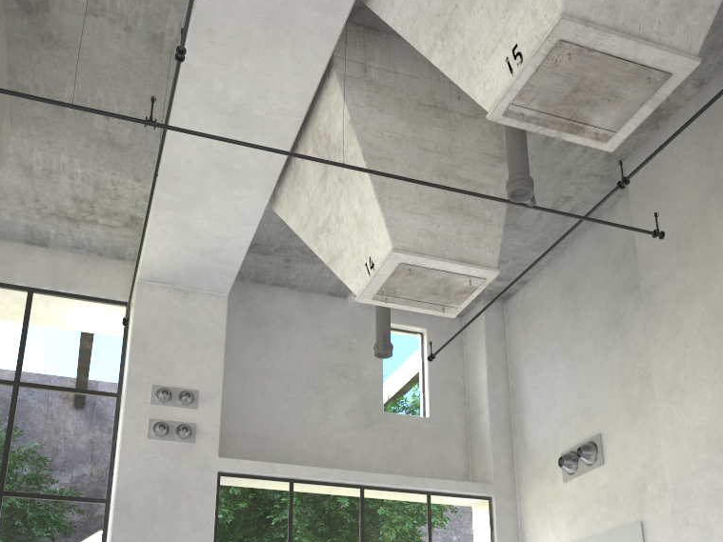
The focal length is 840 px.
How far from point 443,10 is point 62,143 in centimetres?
614

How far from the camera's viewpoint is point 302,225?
1057 cm

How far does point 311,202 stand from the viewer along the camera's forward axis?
1024cm

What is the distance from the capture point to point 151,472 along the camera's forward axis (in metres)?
11.7

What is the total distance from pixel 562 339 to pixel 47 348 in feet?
178

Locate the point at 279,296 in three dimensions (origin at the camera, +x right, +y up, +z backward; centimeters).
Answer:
(-142, -46, -1471)

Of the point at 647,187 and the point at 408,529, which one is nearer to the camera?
the point at 647,187

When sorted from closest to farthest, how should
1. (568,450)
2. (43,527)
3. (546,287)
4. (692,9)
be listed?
(692,9) < (568,450) < (546,287) < (43,527)

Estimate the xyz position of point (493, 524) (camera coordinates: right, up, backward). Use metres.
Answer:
(2.17, -4.10, -13.17)

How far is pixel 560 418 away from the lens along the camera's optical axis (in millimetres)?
12755

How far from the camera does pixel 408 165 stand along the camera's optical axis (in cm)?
902

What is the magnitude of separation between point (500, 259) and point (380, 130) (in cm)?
545

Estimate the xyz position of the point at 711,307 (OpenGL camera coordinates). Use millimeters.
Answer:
(3961, -407, -9470)

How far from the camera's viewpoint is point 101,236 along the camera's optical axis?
44.0ft

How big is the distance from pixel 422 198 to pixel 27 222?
7071 mm

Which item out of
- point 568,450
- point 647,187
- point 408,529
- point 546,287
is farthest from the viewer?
point 408,529

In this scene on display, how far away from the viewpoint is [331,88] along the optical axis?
30.8 feet

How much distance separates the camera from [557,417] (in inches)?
506

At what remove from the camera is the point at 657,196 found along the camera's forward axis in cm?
1088

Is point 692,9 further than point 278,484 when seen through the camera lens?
No

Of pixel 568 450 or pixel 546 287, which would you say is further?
pixel 546 287

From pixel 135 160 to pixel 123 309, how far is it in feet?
60.9

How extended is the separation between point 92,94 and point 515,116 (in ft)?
19.4
